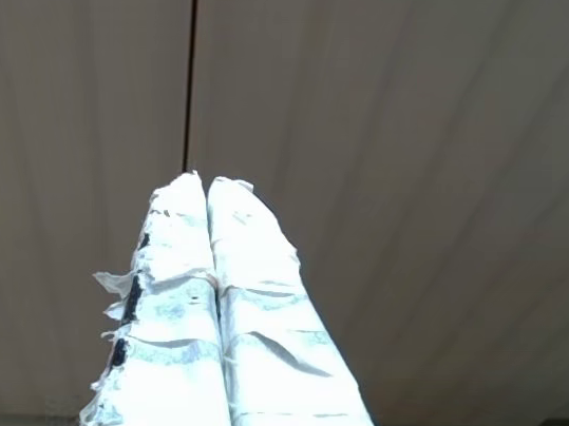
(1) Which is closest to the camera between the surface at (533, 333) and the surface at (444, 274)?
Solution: surface at (444, 274)
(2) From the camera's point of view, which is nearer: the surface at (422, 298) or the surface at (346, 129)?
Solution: surface at (346, 129)
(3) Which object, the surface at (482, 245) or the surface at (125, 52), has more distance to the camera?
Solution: surface at (482, 245)
